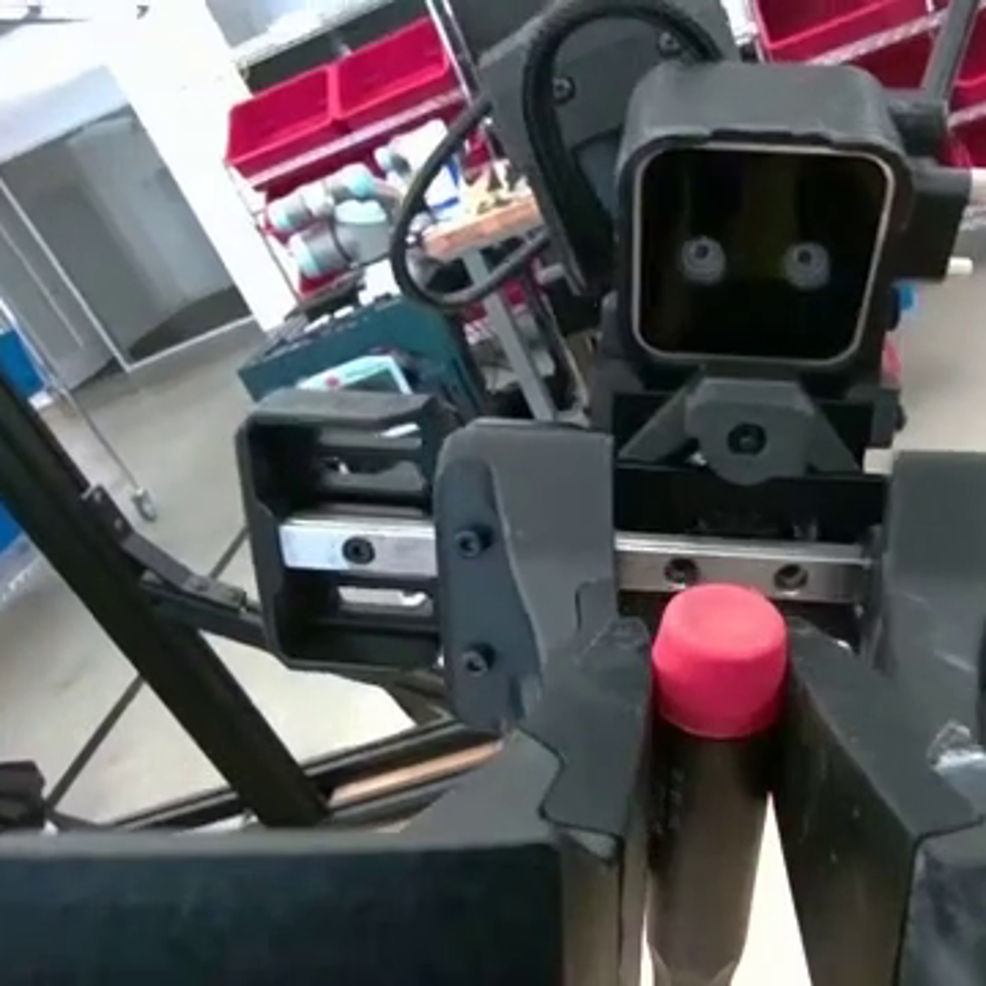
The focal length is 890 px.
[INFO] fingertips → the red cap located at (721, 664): 24 millimetres.
